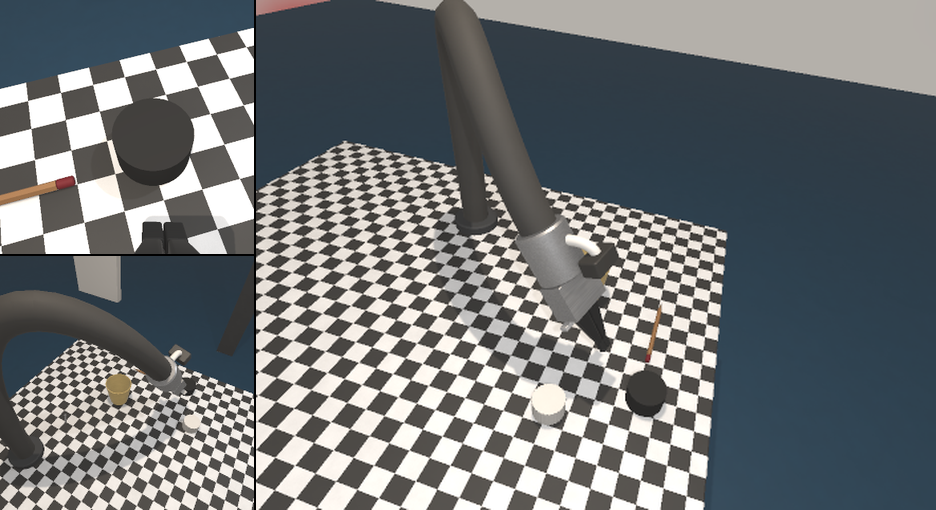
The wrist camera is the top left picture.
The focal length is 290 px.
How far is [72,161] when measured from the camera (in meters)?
0.233

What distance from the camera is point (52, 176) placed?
0.228 m

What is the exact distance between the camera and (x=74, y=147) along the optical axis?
239 mm

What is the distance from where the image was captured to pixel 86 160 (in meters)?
0.232

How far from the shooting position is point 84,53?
118.9 cm

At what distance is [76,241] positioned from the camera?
202mm

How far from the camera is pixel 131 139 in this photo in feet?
0.664

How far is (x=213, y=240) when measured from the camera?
0.637ft
